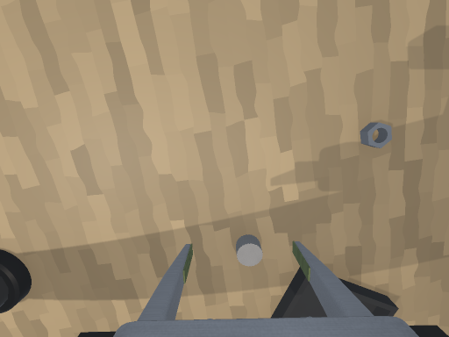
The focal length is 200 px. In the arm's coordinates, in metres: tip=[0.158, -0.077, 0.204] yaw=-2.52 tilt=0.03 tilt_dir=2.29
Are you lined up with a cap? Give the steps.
Cap: pixel (248, 250)
Going straight down, the gripper lands at: (234, 192)
Offset right in the picture ≈ 0.015 m
Offset up in the picture ≈ -0.068 m
Picture right, in the arm's axes = (cos(yaw), sin(yaw)) = (cos(-2.52), sin(-2.52)) = (-0.813, -0.582)
Picture up, in the arm's axes = (-sin(yaw), cos(yaw)) = (0.582, -0.813)
Move = offset right × picture right + offset up × picture up = 0.015 × (-0.813, -0.582) + (-0.068) × (0.582, -0.813) = (-0.052, 0.047) m
Goal = tip + move = (0.158, -0.077) + (-0.052, 0.047) = (0.106, -0.030) m
Distance to move = √((-0.052)² + 0.047²) = 0.070 m
Lined up (within 0.02 m)? 0.070 ≥ 0.02, so no
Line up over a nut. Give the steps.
Nut: pixel (381, 135)
Going straight down, the gripper lands at: (234, 192)
Offset right in the picture ≈ 0.170 m
Offset up in the picture ≈ 0.068 m
Picture right, in the arm's axes = (cos(yaw), sin(yaw)) = (cos(-2.52), sin(-2.52)) = (-0.813, -0.582)
Picture up, in the arm's axes = (-sin(yaw), cos(yaw)) = (0.582, -0.813)
Move = offset right × picture right + offset up × picture up = 0.170 × (-0.813, -0.582) + 0.068 × (0.582, -0.813) = (-0.099, -0.154) m
Goal = tip + move = (0.158, -0.077) + (-0.099, -0.154) = (0.059, -0.231) m
Distance to move = √((-0.099)² + (-0.154)²) = 0.183 m
Lined up already (within 0.02 m)? 0.183 ≥ 0.02, so no
